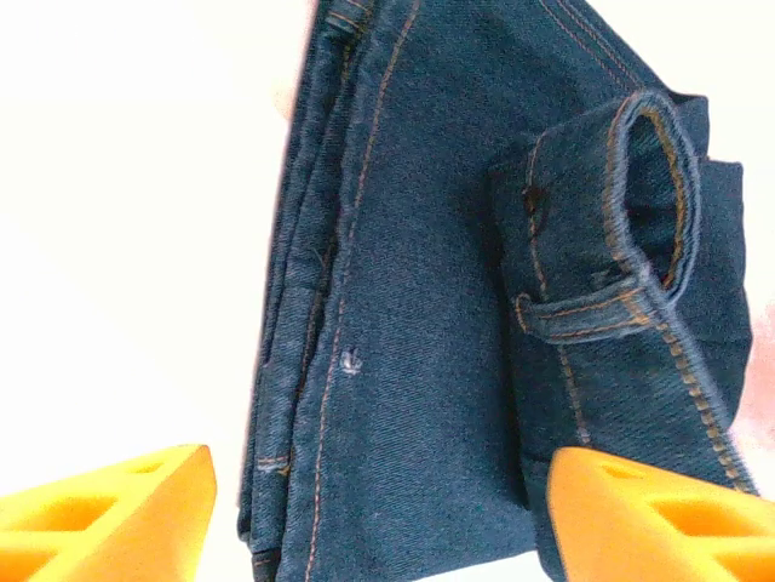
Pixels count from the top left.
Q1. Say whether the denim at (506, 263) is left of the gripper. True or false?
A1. false

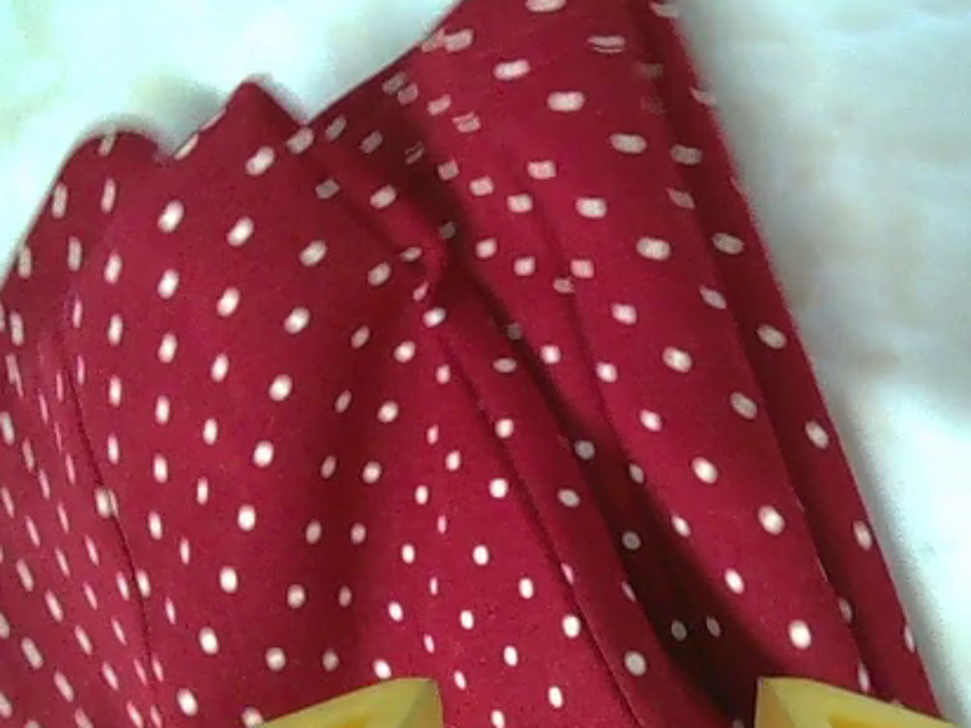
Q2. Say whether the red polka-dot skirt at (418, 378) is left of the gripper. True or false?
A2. true

